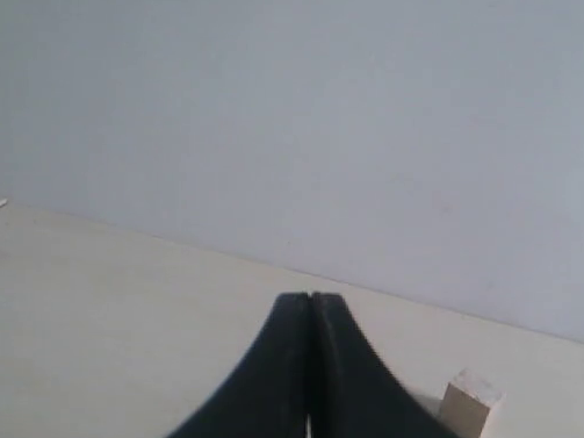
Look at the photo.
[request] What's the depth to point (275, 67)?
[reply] 63.4 centimeters
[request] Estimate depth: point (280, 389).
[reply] 8.2 centimeters
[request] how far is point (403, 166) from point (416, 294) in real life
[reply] 16.7 centimeters
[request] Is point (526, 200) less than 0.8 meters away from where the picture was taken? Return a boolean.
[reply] true
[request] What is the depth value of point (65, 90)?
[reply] 66.9 centimeters
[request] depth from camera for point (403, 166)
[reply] 66.0 centimeters
